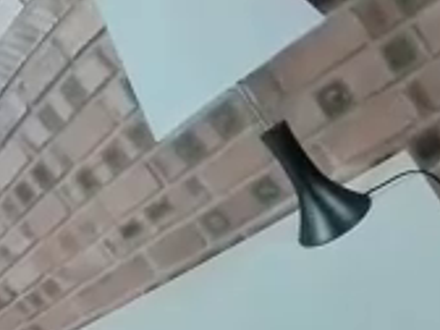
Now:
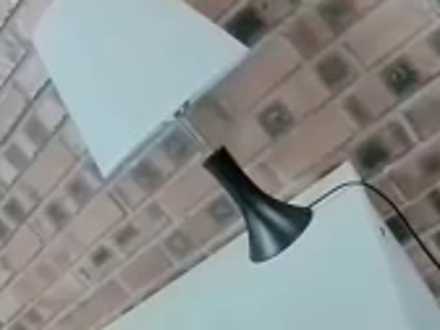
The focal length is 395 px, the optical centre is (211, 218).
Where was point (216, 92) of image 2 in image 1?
[273, 64]
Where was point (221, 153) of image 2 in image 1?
[281, 127]
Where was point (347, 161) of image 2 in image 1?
[403, 149]
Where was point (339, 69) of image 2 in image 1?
[405, 52]
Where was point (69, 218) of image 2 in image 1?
[100, 187]
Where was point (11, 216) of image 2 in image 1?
[38, 180]
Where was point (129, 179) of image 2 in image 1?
[169, 150]
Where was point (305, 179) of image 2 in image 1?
[358, 164]
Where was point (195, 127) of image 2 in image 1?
[256, 97]
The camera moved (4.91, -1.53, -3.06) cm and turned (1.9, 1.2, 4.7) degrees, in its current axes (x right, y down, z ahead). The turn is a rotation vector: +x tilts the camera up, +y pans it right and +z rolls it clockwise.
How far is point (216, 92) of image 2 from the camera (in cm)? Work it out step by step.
Same point in image 1: (273, 64)
Lens distortion: too large to triangulate
Depth: about 54.6 cm
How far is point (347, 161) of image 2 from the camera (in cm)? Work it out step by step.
Same point in image 1: (403, 149)
Lens distortion: too large to triangulate
Depth: about 54.3 cm
